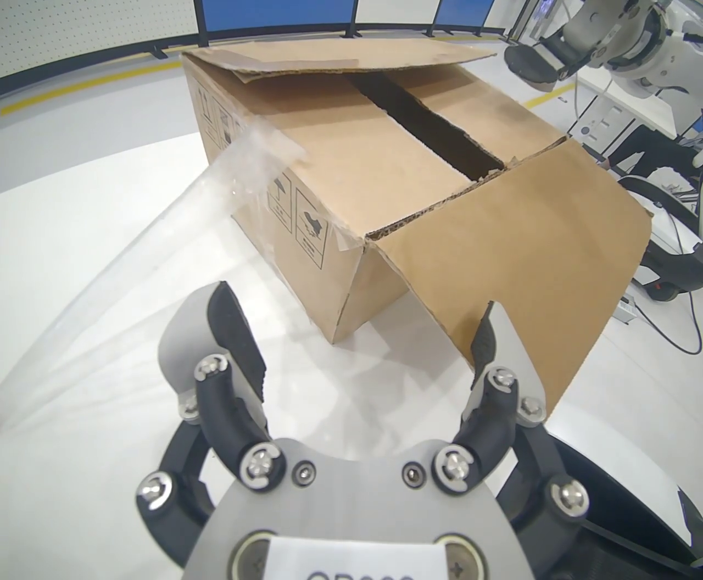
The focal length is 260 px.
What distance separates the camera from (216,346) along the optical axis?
0.277 ft

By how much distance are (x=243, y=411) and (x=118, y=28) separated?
2.569 meters

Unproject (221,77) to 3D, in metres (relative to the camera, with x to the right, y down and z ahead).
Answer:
(-0.104, -0.162, 0.189)

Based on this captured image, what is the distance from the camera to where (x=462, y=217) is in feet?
0.536

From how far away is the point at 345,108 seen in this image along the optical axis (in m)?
0.199

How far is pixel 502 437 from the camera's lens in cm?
6.9

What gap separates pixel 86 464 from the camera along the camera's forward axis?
0.186 metres

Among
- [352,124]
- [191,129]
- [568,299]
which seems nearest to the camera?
[568,299]

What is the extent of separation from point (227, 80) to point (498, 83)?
3801mm

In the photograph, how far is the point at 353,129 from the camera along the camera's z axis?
186mm

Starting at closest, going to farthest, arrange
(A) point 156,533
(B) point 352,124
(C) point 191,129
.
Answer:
(A) point 156,533, (B) point 352,124, (C) point 191,129

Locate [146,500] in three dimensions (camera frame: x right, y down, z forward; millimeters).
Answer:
(-55, 54, 63)

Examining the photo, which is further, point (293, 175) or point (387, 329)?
point (387, 329)

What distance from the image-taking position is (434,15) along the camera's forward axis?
3.020 meters

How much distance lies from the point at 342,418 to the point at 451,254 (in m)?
0.182

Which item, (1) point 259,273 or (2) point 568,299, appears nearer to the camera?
(2) point 568,299

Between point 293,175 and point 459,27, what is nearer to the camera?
point 293,175

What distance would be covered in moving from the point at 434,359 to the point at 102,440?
1.011 feet

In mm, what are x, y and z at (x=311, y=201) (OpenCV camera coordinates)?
(-27, -53, 153)

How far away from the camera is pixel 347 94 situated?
8.26 inches

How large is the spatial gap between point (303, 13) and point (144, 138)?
1990mm

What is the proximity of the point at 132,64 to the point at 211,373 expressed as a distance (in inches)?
100.94

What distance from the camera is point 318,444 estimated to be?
22.8 cm
